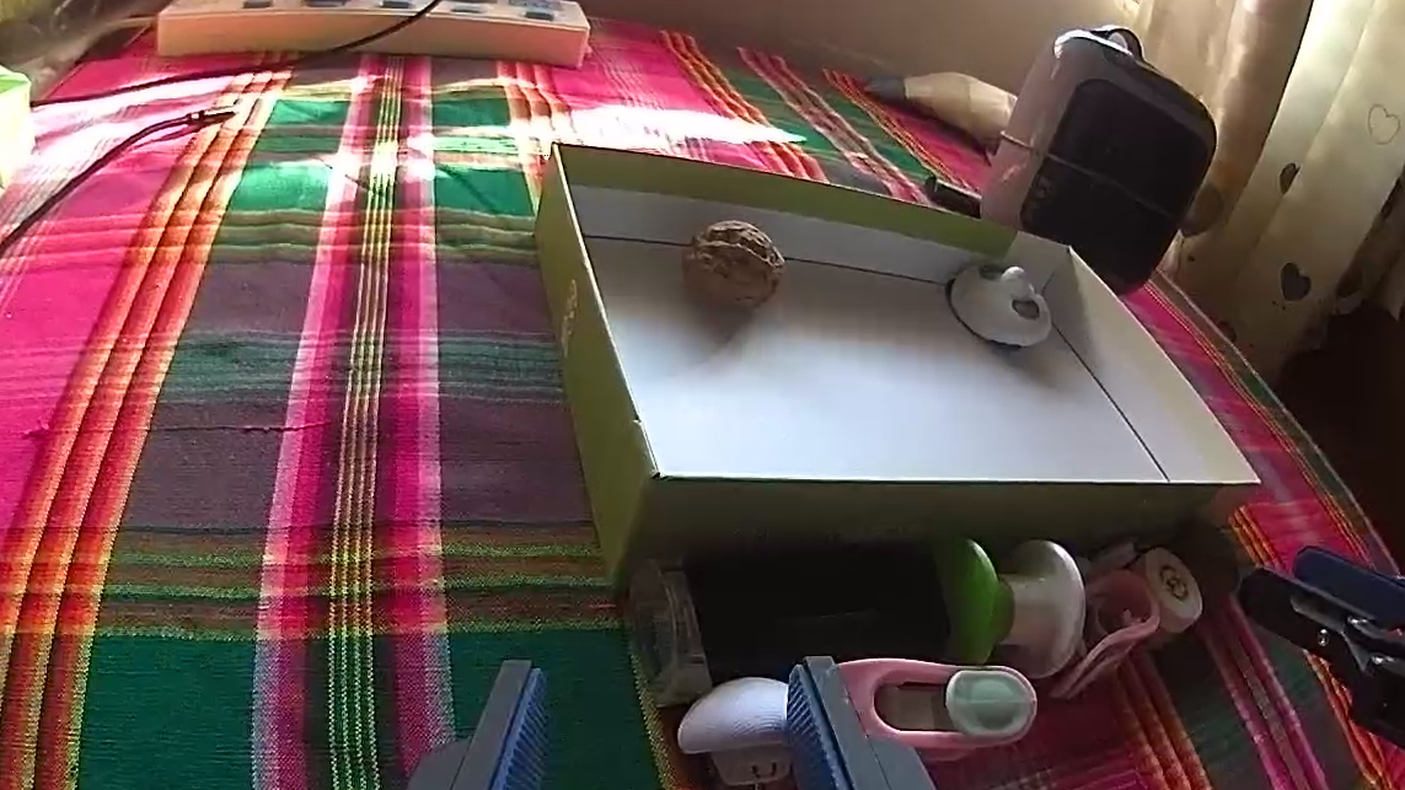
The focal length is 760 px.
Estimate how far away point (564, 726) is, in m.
0.139
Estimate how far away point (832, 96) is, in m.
0.489
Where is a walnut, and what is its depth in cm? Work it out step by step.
Position in the image: (733, 263)
Opposite edges: (695, 236), (773, 289)
Size in the image = √((773 - 695)² + (289 - 236)²) = 94 px
Physical size ≈ 3.0 cm
Depth = focal length × physical size / size in the image = 760 × 3.0 / 94 = 24.3 cm
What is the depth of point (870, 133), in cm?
44.8
